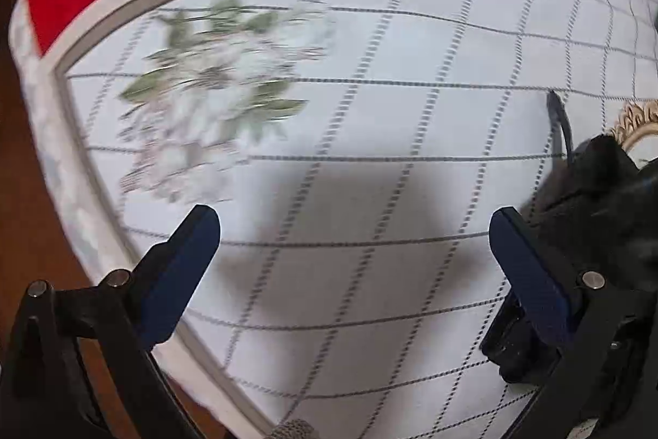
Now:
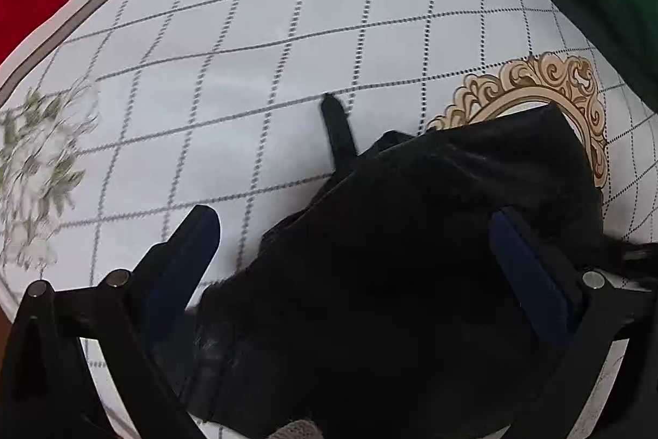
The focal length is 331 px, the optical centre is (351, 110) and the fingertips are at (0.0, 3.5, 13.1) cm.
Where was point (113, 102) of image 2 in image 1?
[351, 37]
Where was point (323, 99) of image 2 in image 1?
[548, 92]
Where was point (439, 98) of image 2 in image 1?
[611, 115]
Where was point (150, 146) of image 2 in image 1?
[392, 92]
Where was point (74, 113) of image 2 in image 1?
[296, 35]
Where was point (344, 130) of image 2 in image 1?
[561, 122]
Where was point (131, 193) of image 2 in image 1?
[365, 136]
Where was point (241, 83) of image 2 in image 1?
[485, 59]
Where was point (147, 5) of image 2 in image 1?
out of view
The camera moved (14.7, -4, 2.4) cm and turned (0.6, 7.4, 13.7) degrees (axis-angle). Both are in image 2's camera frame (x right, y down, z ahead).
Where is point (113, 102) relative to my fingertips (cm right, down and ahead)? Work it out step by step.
In image 1: (351, 37)
Lens distortion: too large to triangulate
Estimated depth: about 21.4 cm
Right of the camera: about -19.0 cm
Down from the camera: about -0.6 cm
From the fingertips = (right, down, depth) - fingertips = (-19.0, -0.6, 21.4) - (0.0, 3.5, 13.1) = (-19.0, -4.1, 8.3) cm
Between the fingers? no
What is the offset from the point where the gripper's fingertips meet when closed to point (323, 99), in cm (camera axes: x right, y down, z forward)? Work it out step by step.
In image 1: (548, 92)
Lens distortion: too large to triangulate
Estimated depth: about 24.6 cm
Right of the camera = (x - centre x) * depth / focal length = (323 - 351) * 24.6 / 331 = -2.1 cm
Down from the camera = (y - centre y) * depth / focal length = (99 - 110) * 24.6 / 331 = -0.8 cm
From the fingertips = (right, down, depth) - fingertips = (-2.1, -0.8, 24.6) - (0.0, 3.5, 13.1) = (-2.1, -4.3, 11.5) cm
Between the fingers? no
